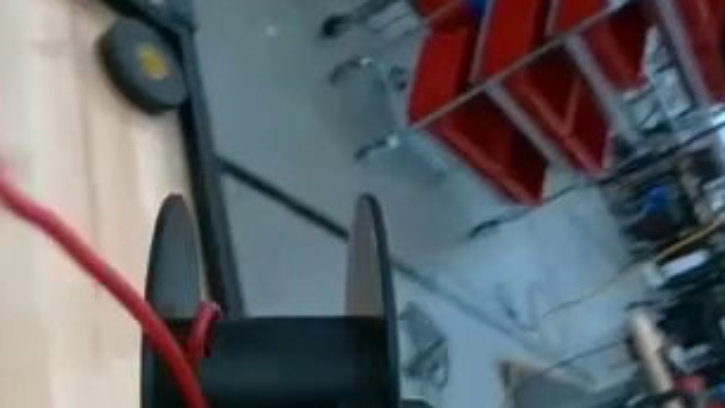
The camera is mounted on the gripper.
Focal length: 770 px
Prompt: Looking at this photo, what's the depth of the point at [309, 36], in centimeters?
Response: 340.7 cm

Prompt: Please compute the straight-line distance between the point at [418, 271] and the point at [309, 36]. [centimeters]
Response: 112.1 cm

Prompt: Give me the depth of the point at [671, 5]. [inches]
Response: 118.2 in

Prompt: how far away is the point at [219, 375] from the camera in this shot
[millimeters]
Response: 115 mm

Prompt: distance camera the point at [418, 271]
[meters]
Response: 3.182 m

